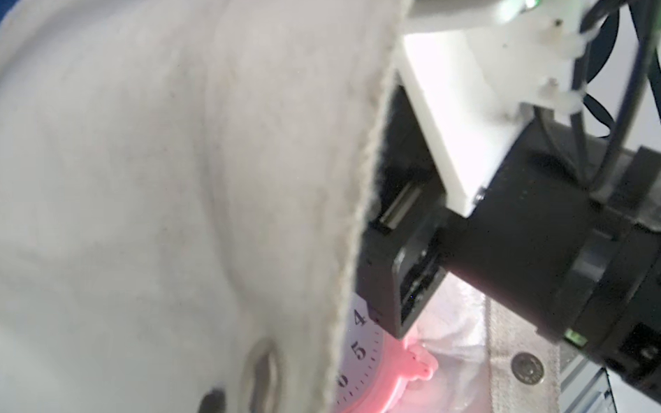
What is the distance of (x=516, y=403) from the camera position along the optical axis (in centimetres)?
24.5

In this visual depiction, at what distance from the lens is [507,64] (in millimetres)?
135

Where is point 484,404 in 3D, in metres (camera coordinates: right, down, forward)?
(0.066, 0.084, 0.247)

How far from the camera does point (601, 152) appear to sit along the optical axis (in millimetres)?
140

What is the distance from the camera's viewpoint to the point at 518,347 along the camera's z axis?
0.255 meters

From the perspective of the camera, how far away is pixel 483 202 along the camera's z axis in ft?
0.476

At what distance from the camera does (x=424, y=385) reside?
0.832 feet

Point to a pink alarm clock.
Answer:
(379, 386)

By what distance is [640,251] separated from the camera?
13.6 cm

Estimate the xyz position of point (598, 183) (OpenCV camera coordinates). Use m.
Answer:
(0.064, -0.006, 0.135)

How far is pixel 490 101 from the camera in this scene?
0.455 ft

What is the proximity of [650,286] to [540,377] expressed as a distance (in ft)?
0.414
